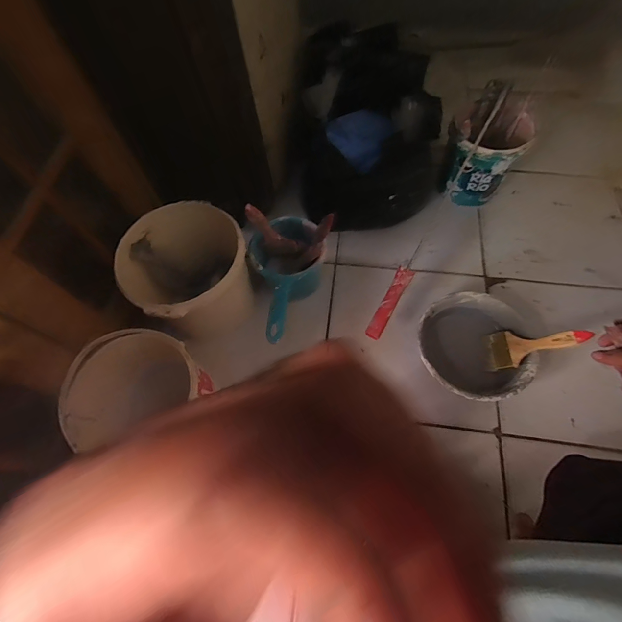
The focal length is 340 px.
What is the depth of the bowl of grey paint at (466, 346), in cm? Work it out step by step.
Opposite edges: (420, 353), (538, 354)
Actual size across the view ≈ 22.3 cm
Size in pixels = sqrt((538 - 420)^2 + (354 - 353)^2) = 118 px
Distance from the camera = focal length * actual size / size in pixels = 340 * 22.3 / 118 = 64.3 cm
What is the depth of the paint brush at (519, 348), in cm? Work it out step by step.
Opposite edges: (488, 351), (594, 336)
Actual size across the view ≈ 18.7 cm
Size in pixels = sqrt((594 - 488)^2 + (351 - 336)^2) = 107 px
Distance from the camera = focal length * actual size / size in pixels = 340 * 18.7 / 107 = 59.4 cm
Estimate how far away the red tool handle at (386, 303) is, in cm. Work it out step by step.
Opposite edges: (408, 268), (370, 338)
Actual size across the view ≈ 14.4 cm
Size in pixels = sqrt((408 - 370)^2 + (338 - 268)^2) = 80 px
Distance from the camera = focal length * actual size / size in pixels = 340 * 14.4 / 80 = 61.2 cm
